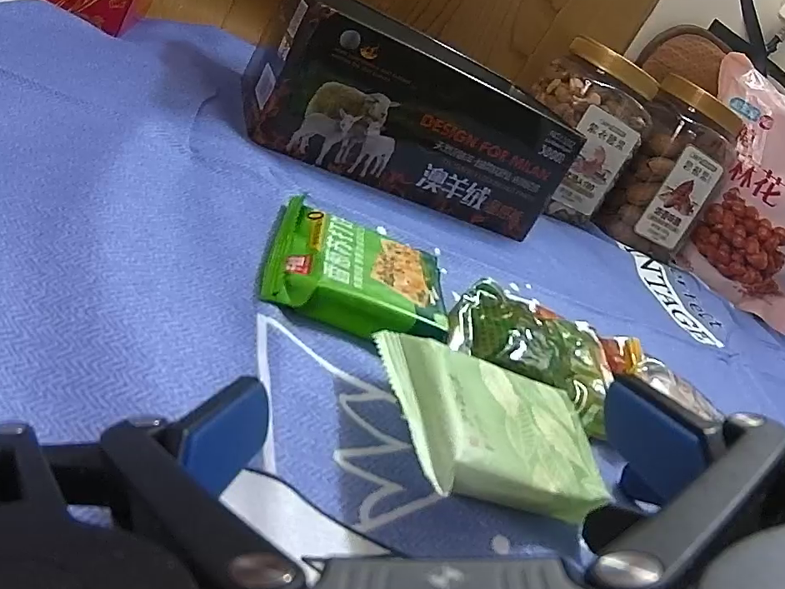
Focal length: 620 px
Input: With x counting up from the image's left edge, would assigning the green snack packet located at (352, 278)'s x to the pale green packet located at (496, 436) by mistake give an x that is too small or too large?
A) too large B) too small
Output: B
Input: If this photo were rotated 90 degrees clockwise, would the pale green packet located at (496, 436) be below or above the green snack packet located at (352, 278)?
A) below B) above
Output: A
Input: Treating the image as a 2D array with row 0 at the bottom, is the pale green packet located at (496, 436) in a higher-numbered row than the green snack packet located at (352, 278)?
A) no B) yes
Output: A
